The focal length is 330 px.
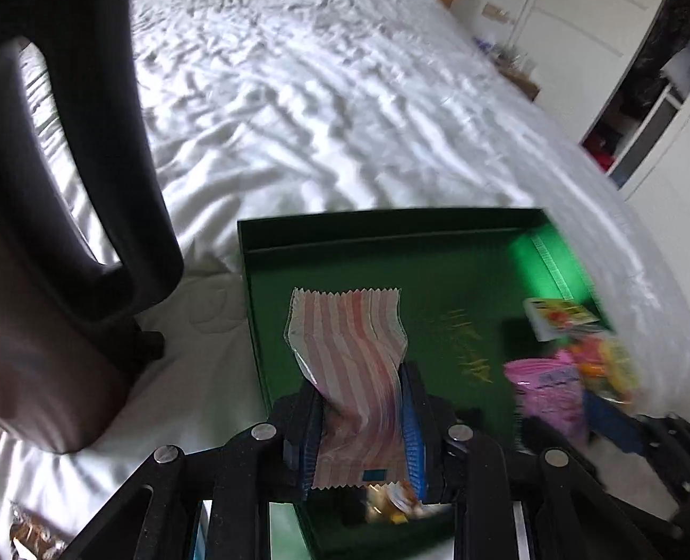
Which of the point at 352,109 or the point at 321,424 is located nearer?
the point at 321,424

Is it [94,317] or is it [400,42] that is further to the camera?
[400,42]

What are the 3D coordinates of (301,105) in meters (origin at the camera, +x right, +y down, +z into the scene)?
(-0.055, -0.213, 0.356)

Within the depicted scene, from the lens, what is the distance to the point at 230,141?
0.950ft

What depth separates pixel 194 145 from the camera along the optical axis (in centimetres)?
27.9

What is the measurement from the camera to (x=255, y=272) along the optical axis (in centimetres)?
22.0

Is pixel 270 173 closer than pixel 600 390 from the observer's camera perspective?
No

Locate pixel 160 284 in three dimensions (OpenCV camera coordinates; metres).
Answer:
(-0.076, 0.001, 0.120)

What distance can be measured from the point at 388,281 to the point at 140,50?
0.68m

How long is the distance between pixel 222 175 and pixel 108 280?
0.529 ft

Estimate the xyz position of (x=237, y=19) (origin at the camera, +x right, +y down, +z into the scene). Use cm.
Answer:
(-28.2, -66.3, 60.2)

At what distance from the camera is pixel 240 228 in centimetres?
20.0

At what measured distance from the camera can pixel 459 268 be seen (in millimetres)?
261

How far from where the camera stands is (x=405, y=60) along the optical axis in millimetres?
553

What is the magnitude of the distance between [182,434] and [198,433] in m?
0.01

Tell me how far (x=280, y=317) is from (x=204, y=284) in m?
0.06

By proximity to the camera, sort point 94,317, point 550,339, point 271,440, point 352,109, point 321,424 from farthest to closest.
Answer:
point 352,109, point 550,339, point 94,317, point 321,424, point 271,440

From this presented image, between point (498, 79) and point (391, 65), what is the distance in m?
0.35

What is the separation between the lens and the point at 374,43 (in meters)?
0.59

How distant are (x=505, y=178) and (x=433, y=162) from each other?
10.1cm

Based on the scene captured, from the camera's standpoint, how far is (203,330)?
0.20 meters

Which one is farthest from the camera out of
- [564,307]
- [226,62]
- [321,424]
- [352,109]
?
[226,62]

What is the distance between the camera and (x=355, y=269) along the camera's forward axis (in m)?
0.24
